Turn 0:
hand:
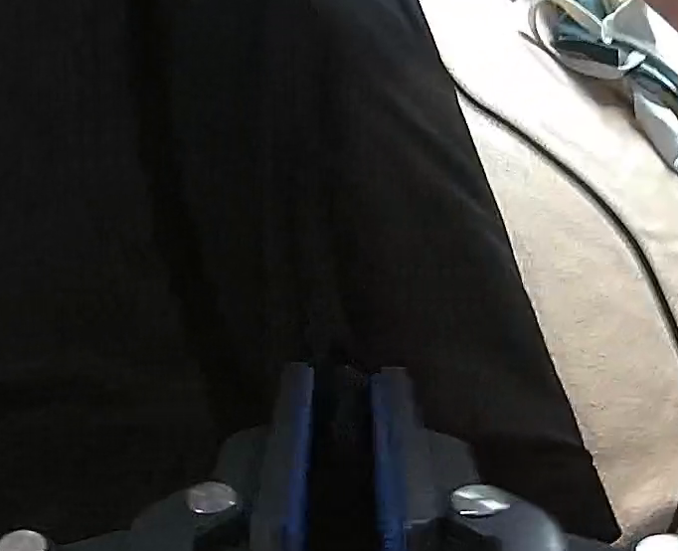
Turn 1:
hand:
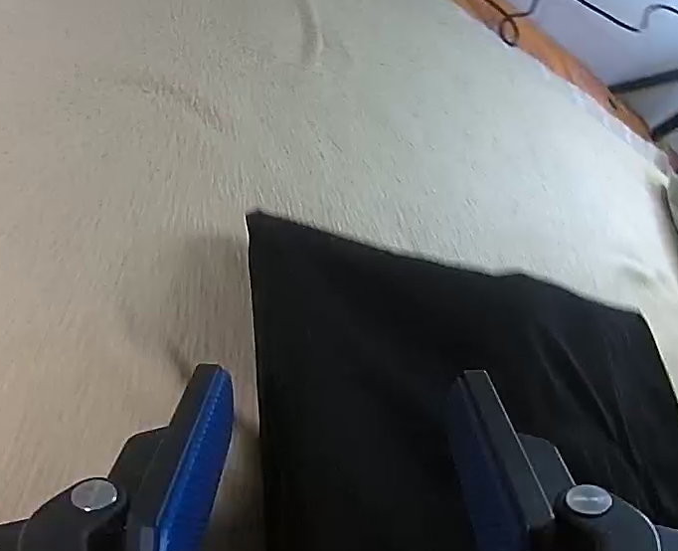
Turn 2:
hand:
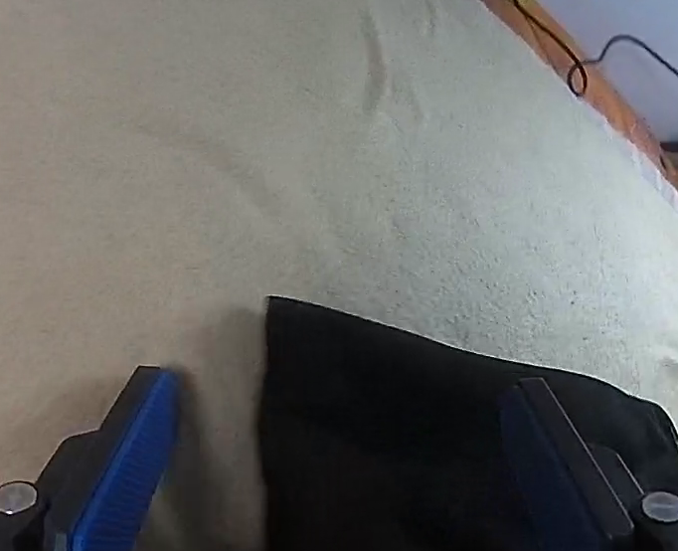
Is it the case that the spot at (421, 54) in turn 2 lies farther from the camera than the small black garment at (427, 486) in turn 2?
yes
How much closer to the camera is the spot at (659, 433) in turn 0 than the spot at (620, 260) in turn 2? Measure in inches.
3.8 inches
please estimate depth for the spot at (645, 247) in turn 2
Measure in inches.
14.4 inches
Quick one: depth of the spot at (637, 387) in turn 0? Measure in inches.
9.2 inches
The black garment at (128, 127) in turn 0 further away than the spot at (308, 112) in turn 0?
no
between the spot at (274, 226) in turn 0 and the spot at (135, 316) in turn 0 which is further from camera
the spot at (274, 226) in turn 0
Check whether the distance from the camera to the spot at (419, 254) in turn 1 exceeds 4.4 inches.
yes
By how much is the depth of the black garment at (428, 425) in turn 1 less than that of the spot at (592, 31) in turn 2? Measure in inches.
9.6 inches
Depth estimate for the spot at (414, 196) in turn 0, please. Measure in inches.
7.5 inches
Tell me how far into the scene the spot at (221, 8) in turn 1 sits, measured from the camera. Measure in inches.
8.8 inches
